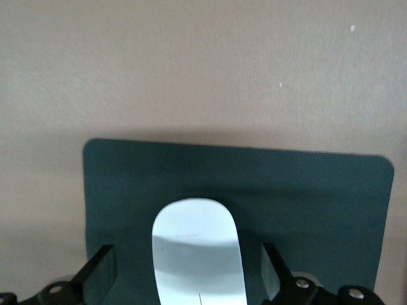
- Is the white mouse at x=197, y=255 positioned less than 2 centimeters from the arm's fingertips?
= Yes.
